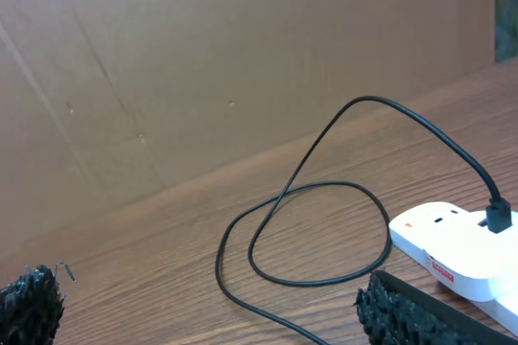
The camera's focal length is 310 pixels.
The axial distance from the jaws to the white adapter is 9.7 cm.
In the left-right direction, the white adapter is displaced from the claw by 17.6 cm to the right.
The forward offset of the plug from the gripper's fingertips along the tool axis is 10.8 cm.
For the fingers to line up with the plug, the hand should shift 19.1 cm to the right.
